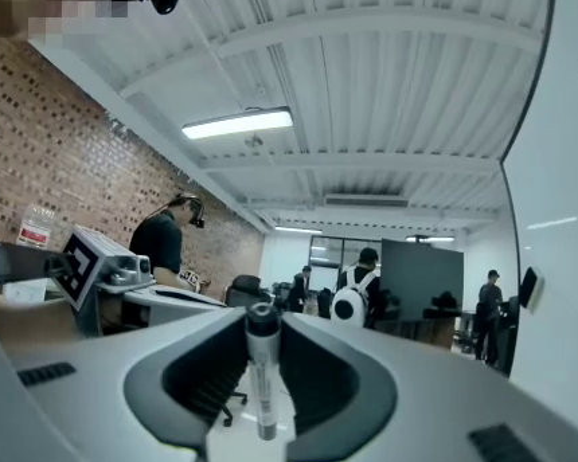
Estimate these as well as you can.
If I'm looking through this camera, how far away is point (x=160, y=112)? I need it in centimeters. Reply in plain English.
Relative to the camera, point (x=160, y=112) sits at a depth of 204.1cm.
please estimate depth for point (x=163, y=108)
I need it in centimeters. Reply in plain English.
The range from the camera to point (x=163, y=108) is 196.9cm.
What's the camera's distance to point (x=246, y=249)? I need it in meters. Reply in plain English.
In this image, the depth of point (x=246, y=249) is roughly 5.162m.
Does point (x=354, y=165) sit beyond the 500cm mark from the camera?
No
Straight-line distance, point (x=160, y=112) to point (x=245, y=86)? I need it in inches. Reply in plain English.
Taking depth into account, point (x=160, y=112) and point (x=245, y=86) are 50.7in apart.
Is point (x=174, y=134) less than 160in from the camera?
Yes
